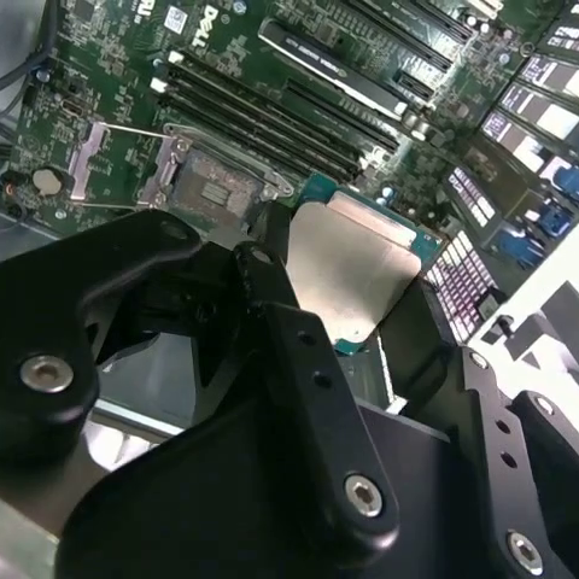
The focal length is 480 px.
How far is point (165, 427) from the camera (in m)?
0.28
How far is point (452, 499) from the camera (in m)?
0.08
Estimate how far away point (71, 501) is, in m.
0.06
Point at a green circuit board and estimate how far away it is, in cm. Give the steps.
Location: (144, 66)
Endpoints: (22, 117), (484, 117)
Size in the image = 484 - 22 = 462 px
Physical size ≈ 32.6 cm
Depth = focal length · physical size / size in the image = 480 · 32.6 / 462 = 33.9 cm
